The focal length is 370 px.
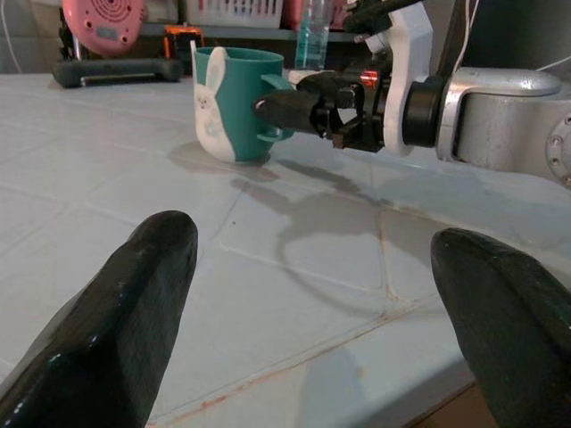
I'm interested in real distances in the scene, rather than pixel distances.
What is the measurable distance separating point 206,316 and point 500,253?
0.149 m

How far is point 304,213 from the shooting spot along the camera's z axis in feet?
0.952

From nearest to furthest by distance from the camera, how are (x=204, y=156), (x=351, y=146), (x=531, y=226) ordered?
(x=351, y=146) → (x=531, y=226) → (x=204, y=156)

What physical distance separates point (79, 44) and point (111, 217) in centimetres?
52.0

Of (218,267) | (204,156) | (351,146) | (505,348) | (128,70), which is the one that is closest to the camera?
(505,348)

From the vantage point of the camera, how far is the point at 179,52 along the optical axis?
669mm

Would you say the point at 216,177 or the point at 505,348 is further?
the point at 216,177

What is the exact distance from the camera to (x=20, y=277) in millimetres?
201

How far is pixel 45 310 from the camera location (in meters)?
0.183

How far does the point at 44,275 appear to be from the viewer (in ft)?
0.672

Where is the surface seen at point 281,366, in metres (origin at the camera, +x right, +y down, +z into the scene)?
(-0.004, 0.071, 0.168)

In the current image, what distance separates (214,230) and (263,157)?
0.147 m

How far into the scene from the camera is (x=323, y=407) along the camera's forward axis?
15.2 centimetres

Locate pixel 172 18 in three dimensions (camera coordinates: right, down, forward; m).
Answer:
(-0.239, -0.399, 0.739)

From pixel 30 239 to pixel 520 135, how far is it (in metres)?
0.307

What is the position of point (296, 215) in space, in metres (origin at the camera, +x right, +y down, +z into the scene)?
(0.006, 0.002, 0.286)

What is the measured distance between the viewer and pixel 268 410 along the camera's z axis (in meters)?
0.149

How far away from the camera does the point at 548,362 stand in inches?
2.33

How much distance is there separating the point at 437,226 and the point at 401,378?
15.6 centimetres

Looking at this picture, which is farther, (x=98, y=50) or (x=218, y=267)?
(x=98, y=50)

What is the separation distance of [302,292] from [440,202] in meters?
0.185

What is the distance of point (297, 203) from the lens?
303 mm

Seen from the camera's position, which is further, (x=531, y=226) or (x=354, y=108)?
(x=531, y=226)
